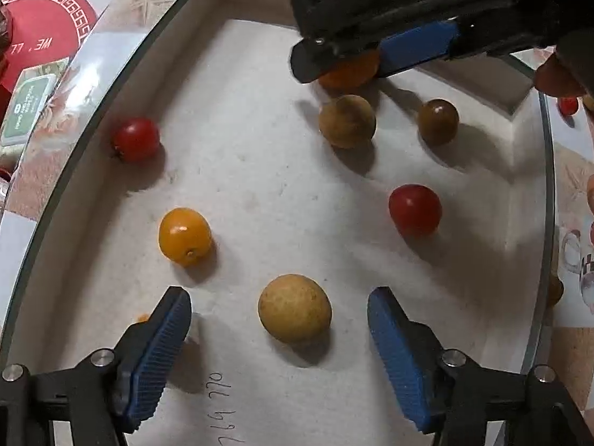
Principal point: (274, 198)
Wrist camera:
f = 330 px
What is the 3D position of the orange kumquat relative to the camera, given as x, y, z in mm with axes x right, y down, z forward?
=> (-35, 11, 121)
